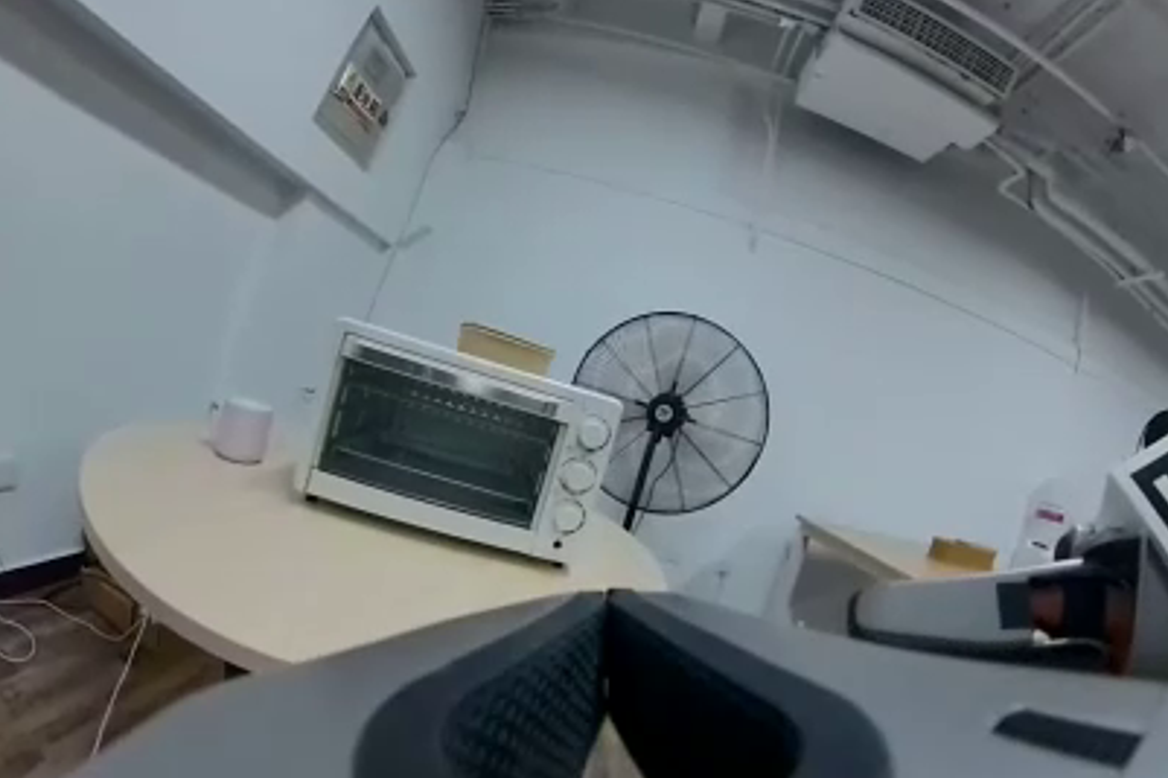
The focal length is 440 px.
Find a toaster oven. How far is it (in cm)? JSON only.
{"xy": [450, 441], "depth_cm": 60.0}
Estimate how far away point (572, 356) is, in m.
2.14
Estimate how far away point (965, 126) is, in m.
1.69
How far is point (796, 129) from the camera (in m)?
2.23
